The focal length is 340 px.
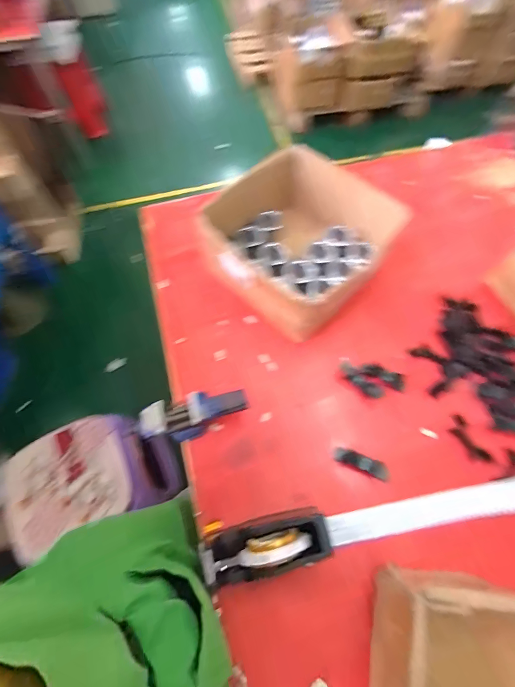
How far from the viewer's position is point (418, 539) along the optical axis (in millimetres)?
654

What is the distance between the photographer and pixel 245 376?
0.72m

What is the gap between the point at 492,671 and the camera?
0.51 m

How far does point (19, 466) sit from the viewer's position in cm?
90.7

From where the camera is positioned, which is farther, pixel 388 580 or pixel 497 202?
pixel 497 202

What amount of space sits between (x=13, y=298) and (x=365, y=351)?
166.4cm

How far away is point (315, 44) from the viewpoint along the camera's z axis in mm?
1873

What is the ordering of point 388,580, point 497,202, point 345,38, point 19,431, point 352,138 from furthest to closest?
point 352,138, point 345,38, point 19,431, point 497,202, point 388,580

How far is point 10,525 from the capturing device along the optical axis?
0.84 meters

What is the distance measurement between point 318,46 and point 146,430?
229.3 cm

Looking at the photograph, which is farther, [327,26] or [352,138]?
[352,138]

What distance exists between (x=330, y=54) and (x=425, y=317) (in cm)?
190.1

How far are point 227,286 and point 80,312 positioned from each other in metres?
1.28

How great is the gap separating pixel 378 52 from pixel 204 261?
1.86 meters

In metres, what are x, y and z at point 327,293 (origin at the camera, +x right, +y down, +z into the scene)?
(0.125, -0.091, 0.601)

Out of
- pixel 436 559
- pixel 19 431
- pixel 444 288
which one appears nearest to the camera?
pixel 436 559

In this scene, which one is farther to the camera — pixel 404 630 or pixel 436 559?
pixel 436 559

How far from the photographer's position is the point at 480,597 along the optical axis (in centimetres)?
42.3

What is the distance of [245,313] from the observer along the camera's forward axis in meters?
0.78

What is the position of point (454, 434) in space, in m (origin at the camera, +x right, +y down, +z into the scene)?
(0.378, 0.172, 0.659)

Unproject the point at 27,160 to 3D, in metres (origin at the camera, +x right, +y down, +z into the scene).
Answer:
(-1.004, -0.800, 1.430)

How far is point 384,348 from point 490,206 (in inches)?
22.05

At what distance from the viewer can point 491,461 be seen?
2.056ft
